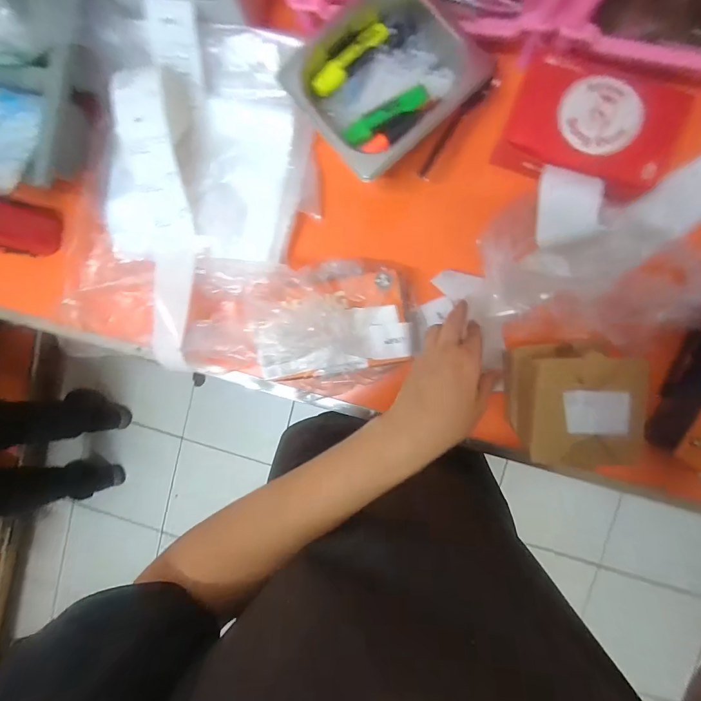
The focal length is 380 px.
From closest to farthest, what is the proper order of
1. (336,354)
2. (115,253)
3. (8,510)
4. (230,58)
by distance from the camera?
(336,354), (230,58), (115,253), (8,510)

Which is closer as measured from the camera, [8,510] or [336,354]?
[336,354]

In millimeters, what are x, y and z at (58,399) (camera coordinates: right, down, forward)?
(-1132, 189, 1461)

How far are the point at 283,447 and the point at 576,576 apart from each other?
3.568ft

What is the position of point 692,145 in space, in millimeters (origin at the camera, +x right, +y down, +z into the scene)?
(378, -226, 415)

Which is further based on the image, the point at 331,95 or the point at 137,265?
the point at 137,265

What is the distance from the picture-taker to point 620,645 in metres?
1.106

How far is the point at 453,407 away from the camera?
32.1 cm

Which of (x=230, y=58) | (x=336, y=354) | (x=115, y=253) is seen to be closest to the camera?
(x=336, y=354)

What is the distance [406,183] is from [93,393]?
156.3cm

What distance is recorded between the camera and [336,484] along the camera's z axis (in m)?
0.323

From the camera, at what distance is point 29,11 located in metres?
0.430

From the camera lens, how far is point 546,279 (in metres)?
0.492

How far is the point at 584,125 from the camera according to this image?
1.333ft

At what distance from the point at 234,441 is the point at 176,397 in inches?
11.47

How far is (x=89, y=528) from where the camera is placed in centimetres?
143.8

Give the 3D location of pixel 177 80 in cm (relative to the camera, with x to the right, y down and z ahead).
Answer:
(-21.2, -33.2, 46.2)

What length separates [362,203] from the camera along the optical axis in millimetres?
508

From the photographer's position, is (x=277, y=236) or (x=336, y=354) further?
(x=277, y=236)

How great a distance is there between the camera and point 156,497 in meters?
1.490

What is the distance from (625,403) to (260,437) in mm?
1424

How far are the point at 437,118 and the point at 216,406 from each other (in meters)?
1.336

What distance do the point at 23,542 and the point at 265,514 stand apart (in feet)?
5.849
